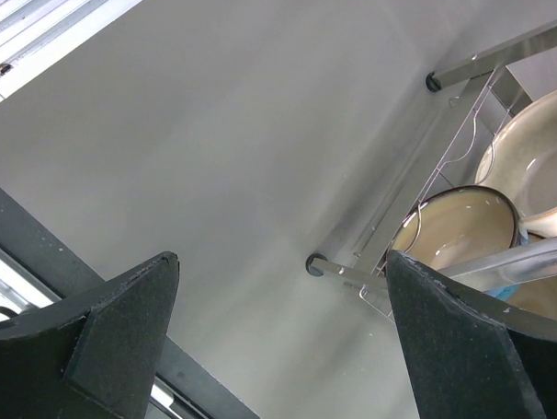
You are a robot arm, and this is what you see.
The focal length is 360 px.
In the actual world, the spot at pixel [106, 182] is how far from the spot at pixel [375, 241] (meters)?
0.250
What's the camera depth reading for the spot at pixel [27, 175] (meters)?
0.286
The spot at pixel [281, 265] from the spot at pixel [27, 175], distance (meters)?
0.235
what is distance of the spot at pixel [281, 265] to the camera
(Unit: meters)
0.362
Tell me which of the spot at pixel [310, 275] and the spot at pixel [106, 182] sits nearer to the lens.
spot at pixel [106, 182]
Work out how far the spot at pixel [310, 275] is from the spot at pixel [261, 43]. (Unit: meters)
0.236
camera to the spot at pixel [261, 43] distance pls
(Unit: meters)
0.350
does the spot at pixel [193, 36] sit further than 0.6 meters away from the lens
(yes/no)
no
